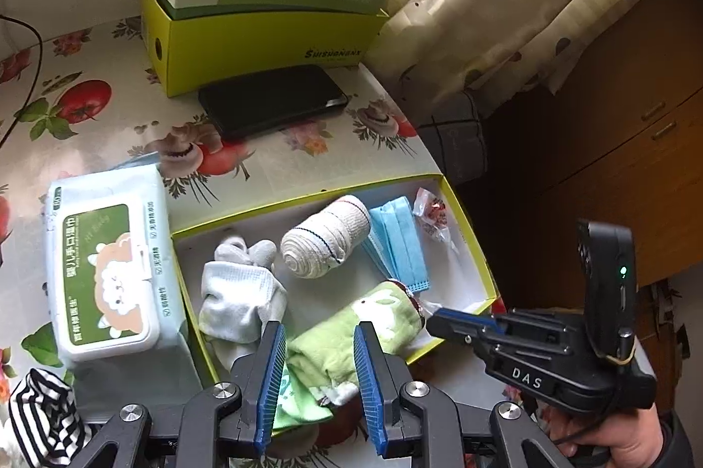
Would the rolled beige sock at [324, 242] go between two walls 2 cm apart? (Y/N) N
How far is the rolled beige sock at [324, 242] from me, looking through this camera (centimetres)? Roughly 21.8 cm from the viewpoint.
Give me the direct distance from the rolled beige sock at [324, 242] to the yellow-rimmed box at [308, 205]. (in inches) Around 1.9 in.
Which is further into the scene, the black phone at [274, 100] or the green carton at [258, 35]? The farther one is the black phone.
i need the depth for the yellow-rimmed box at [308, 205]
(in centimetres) Around 25.1 cm.
